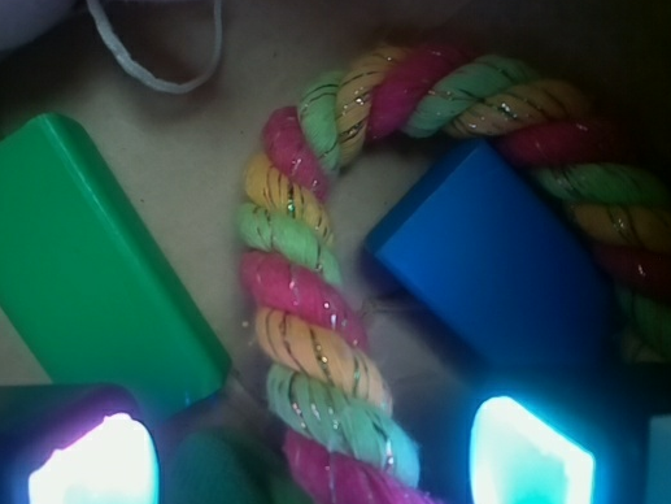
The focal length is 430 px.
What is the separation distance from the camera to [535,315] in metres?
0.086

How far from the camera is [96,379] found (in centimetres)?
7.8

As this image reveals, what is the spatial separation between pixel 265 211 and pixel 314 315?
0.071ft

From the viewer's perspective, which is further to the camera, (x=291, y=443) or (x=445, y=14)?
(x=445, y=14)

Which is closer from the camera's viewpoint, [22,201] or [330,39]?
[22,201]

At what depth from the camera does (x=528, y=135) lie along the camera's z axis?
79 mm

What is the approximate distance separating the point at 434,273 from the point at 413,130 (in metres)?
0.029

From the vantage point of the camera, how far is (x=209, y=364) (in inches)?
3.27

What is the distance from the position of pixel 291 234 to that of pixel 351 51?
0.049m

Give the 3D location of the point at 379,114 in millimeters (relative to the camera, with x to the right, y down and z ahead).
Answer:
(9, -27, 86)

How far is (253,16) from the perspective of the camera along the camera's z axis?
9.5 centimetres

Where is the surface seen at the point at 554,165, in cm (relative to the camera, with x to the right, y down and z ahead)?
(4.0, -1.6, 8.0)

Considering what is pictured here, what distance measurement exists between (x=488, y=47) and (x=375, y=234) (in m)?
0.042

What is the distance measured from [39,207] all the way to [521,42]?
0.094 m

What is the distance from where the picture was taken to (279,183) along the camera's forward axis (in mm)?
78

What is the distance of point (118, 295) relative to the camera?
0.253 feet

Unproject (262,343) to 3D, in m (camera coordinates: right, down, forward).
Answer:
(-0.011, 0.014, 0.067)

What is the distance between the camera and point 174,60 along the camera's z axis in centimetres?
9.3

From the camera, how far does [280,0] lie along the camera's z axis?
0.309ft
